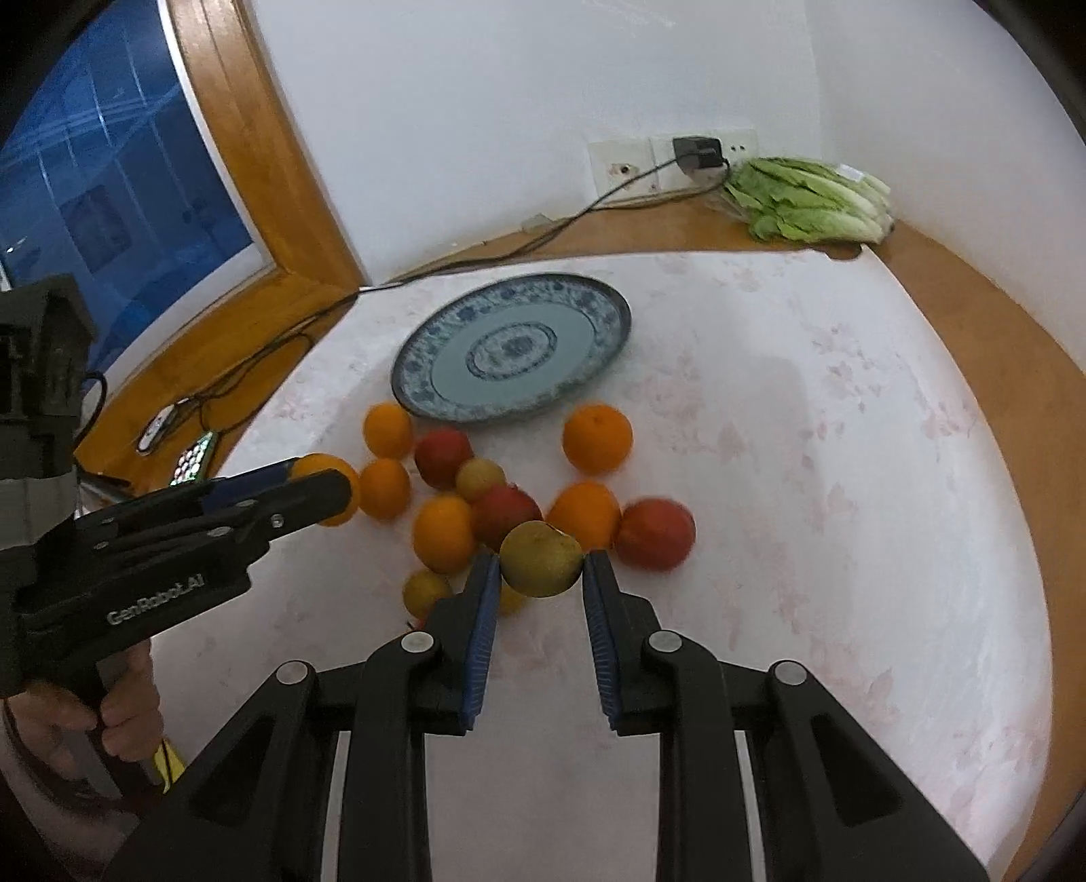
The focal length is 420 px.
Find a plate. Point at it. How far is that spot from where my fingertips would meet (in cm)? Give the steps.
Where the fingertips would meet: at (549, 573), depth ≈ 12.9 cm
Plate: at (522, 341), depth ≈ 29.8 cm
Forward = object depth − fingertip depth = 29.8 − 12.9 = 16.9 cm
Right of the fingertips ≈ -1.8 cm
Down from the fingertips ≈ -12.1 cm
Straight-line distance = √(forward² + right² + down²) = √(16.9² + (-1.8)² + (-12.1)²) = 20.9 cm
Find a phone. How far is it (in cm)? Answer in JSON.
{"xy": [194, 463], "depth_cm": 33.1}
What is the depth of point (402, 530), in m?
0.22
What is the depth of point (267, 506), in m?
0.12
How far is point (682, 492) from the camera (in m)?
0.20
